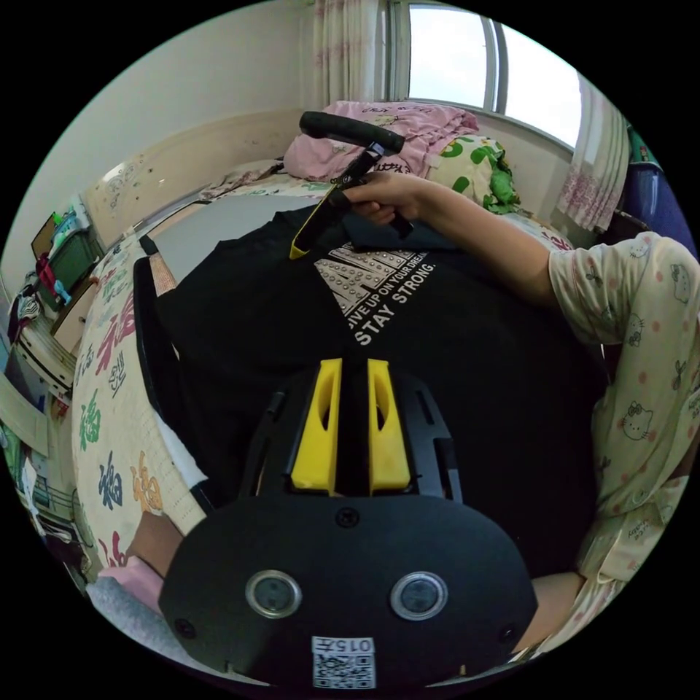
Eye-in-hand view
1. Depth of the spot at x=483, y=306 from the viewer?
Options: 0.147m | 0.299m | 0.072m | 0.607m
0.299m
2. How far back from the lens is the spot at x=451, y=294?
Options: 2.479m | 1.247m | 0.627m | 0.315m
0.315m
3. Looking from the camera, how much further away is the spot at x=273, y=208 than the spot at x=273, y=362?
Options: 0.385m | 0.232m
0.385m
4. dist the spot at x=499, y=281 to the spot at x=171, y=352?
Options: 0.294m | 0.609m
0.609m
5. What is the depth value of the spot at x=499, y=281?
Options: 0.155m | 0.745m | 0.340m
0.340m
